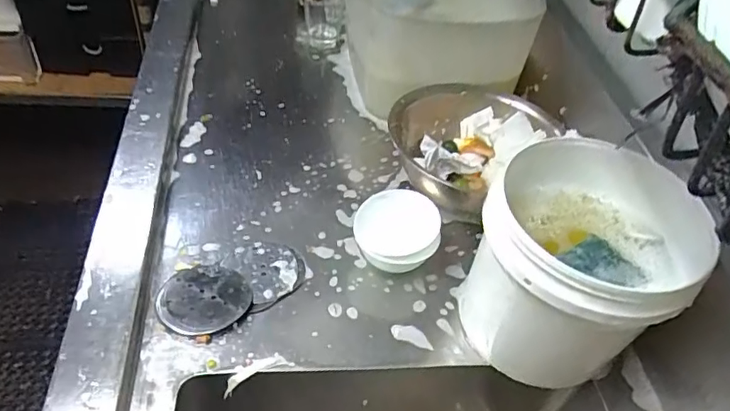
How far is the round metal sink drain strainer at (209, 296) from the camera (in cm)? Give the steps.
Endpoints: (155, 300), (252, 300)
Actual size ≈ 12.0 cm
Apparent size = 252 − 155 = 97 px
Focal length ≈ 550 px
Distance = focal length × actual size / apparent size = 550 × 12.0 / 97 = 68.0 cm
